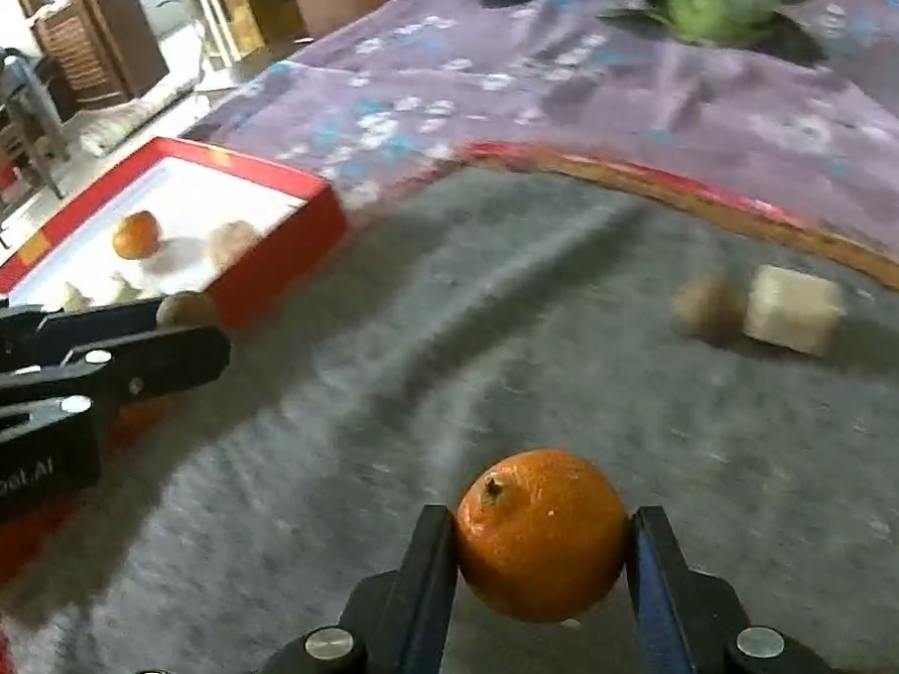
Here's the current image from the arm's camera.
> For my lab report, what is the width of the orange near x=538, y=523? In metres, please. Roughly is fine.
0.03m
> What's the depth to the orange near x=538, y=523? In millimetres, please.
106mm
